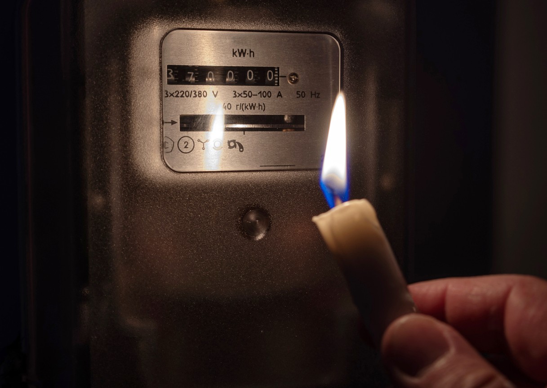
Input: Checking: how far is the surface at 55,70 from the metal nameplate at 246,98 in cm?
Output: 7.2 cm
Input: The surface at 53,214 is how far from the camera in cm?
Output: 29.4 cm
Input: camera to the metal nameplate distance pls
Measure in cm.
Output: 30.0 cm
